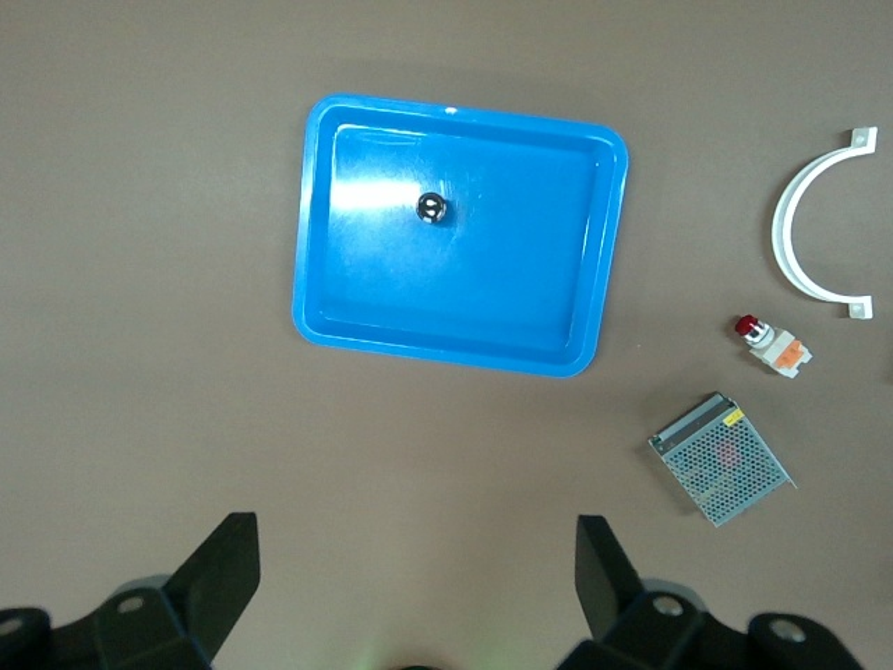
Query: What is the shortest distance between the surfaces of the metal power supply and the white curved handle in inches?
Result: 5.4
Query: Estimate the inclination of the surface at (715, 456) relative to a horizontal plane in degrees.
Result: 3
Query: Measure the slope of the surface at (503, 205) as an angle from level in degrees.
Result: 0
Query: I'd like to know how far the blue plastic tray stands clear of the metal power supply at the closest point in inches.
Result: 4.8
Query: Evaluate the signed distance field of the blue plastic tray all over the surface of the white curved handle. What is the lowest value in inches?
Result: 6.5
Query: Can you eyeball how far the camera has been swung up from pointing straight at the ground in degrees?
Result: 10
